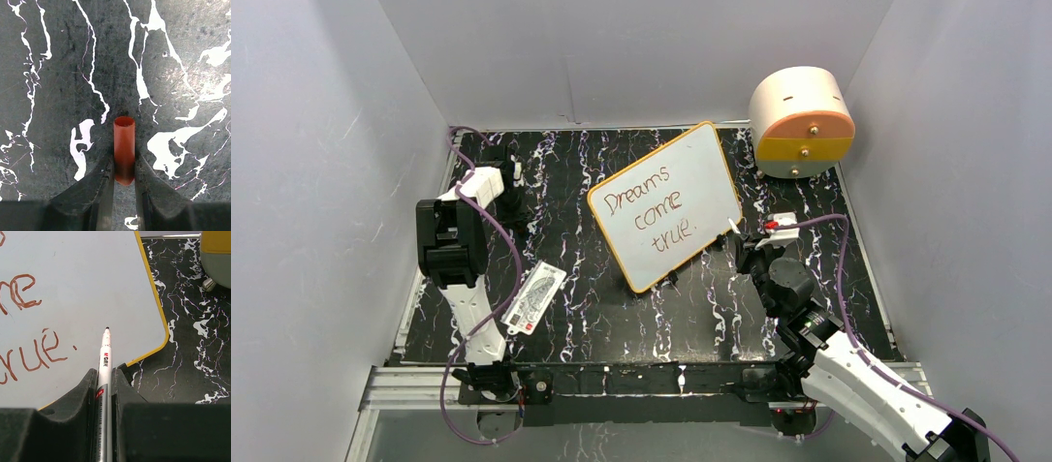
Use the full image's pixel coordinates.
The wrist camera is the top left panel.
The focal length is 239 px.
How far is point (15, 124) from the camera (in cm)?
13.3
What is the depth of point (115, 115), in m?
0.130
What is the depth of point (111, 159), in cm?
12.9
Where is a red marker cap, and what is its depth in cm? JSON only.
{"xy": [124, 140], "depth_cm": 12.4}
